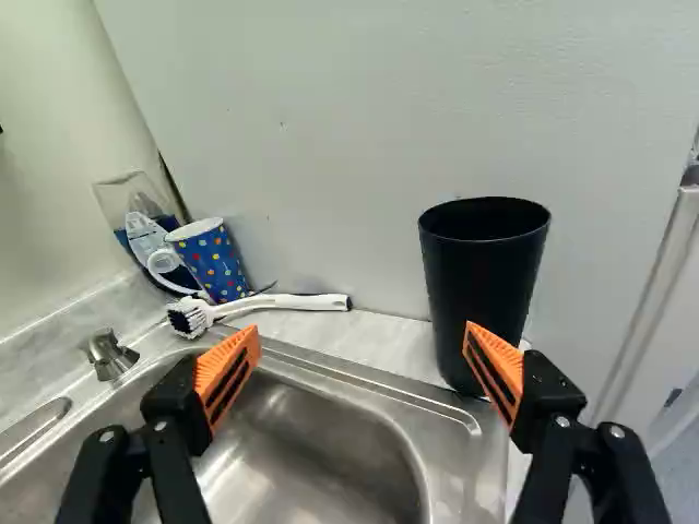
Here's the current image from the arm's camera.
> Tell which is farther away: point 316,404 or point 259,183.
Point 259,183.
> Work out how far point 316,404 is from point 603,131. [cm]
35 centimeters.
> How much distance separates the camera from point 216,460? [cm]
42 centimeters.
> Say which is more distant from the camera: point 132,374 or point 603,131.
Point 132,374.
